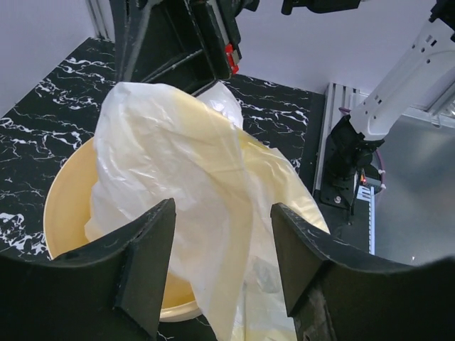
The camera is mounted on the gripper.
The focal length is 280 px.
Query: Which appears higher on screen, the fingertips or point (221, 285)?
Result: The fingertips.
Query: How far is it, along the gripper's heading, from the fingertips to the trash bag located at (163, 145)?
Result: 22 mm.
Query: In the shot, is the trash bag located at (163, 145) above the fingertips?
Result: Yes.
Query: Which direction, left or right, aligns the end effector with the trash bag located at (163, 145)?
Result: Left.
